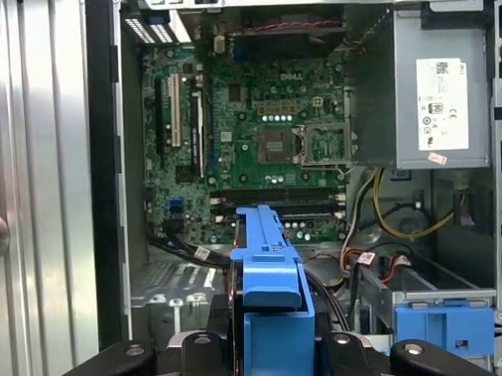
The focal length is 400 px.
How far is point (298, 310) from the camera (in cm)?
12.6
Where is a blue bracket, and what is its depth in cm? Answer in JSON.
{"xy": [278, 320], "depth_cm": 12.2}
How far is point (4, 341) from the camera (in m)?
0.509
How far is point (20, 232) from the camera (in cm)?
50.8
